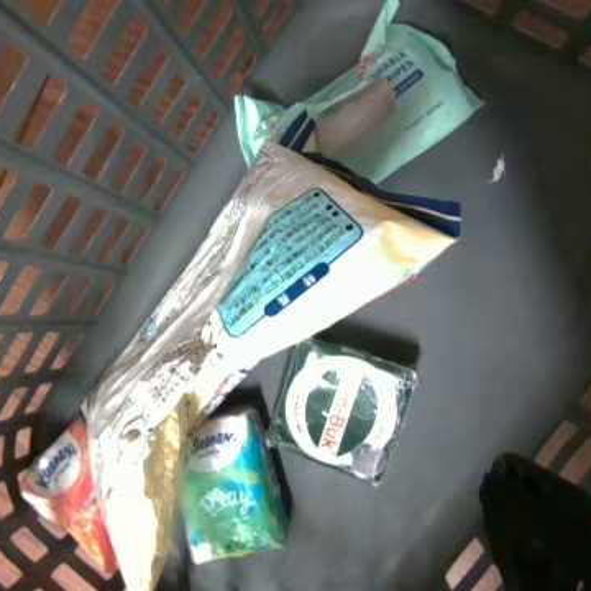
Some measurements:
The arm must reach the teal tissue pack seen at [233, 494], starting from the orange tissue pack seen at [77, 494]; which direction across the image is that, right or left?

Right

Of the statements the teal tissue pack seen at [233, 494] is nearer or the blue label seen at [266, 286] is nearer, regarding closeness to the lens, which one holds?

The blue label is nearer

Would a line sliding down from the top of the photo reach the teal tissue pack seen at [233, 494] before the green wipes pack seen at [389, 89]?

No

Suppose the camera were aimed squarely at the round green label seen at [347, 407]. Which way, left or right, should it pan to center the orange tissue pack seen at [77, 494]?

Left

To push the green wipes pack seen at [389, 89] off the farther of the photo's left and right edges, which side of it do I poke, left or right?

Right

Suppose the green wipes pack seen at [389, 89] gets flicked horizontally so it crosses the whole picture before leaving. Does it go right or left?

Left

